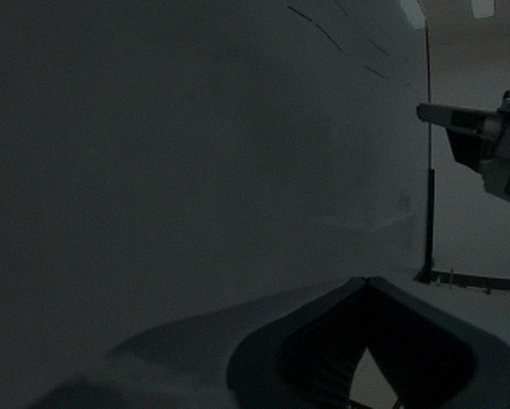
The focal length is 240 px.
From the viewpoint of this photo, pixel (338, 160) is two hundred eighty millimetres away.
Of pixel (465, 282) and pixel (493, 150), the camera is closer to pixel (493, 150).
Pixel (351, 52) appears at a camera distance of two hundred seventy-two millimetres.
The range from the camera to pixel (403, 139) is four hundred twenty-six millimetres.
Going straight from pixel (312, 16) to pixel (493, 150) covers two hundred seventy-three millimetres.
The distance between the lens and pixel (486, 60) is one thousand four hundred thirty-six millimetres.
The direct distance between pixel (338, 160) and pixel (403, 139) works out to two hundred sixty-two millimetres.
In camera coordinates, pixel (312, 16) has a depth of two hundred eighteen millimetres.
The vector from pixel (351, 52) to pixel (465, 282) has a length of two thousand six hundred twenty-eight millimetres.
